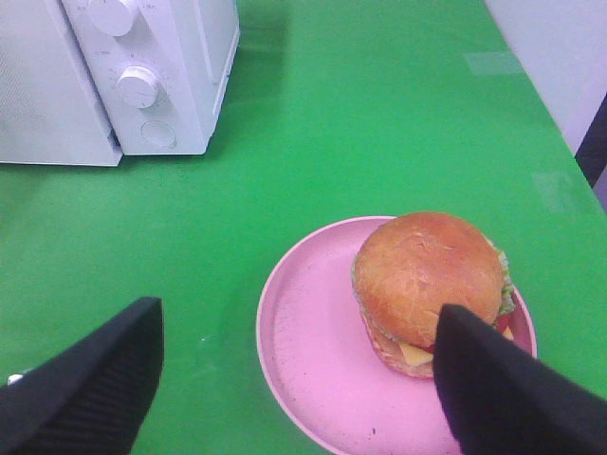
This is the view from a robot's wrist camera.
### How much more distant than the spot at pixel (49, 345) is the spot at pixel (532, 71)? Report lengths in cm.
24.2

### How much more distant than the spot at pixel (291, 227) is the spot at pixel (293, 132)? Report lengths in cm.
10.7

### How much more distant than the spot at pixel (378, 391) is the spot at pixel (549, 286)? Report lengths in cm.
6.3

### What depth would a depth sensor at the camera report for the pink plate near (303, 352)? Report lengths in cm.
36.9

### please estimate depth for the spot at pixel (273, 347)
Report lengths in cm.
37.1

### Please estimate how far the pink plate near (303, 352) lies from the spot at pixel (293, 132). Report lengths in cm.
29.1

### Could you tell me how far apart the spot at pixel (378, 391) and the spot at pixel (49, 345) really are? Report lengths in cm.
26.8

